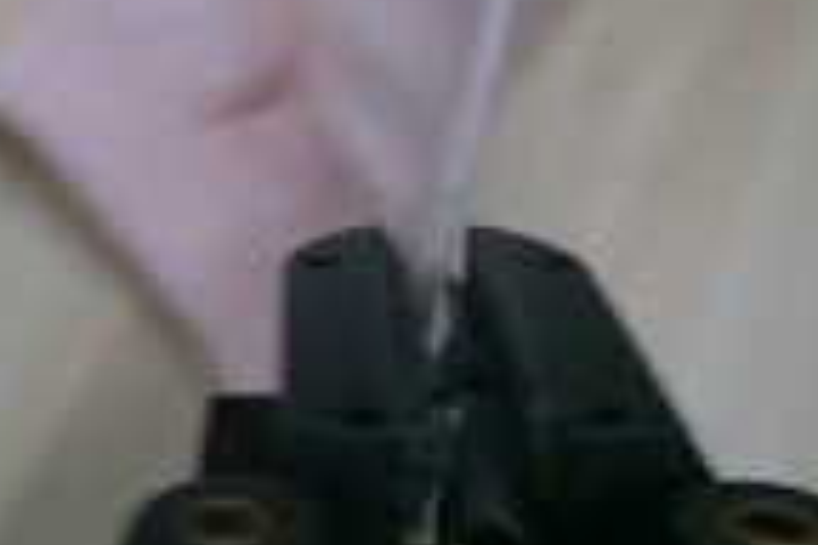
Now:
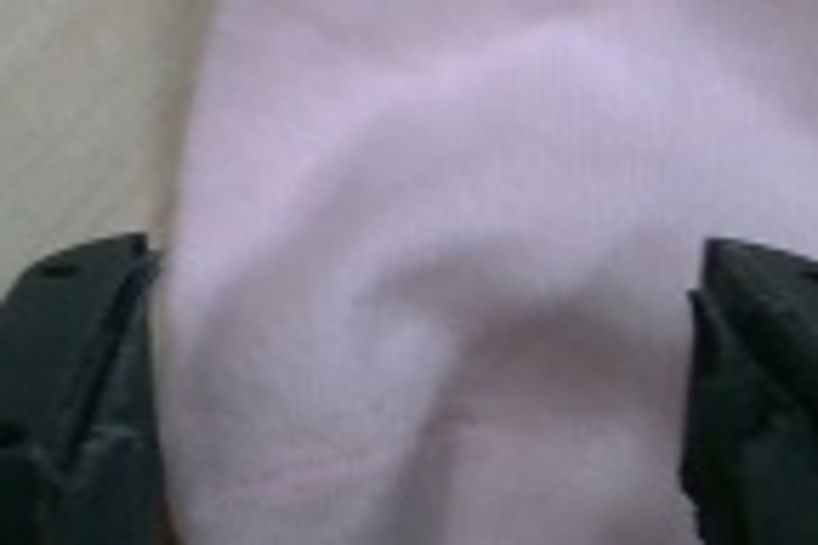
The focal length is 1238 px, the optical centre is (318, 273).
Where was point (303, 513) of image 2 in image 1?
out of view
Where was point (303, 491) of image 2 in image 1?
hidden
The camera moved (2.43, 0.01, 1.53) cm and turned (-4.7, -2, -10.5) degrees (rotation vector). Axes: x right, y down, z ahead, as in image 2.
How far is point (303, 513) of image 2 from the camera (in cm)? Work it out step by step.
Match in image 1: out of view, so can't triangulate
Estimated depth: about 9.2 cm
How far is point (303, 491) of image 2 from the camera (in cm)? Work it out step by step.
Match in image 1: hidden, so can't triangulate
Estimated depth: about 9.3 cm
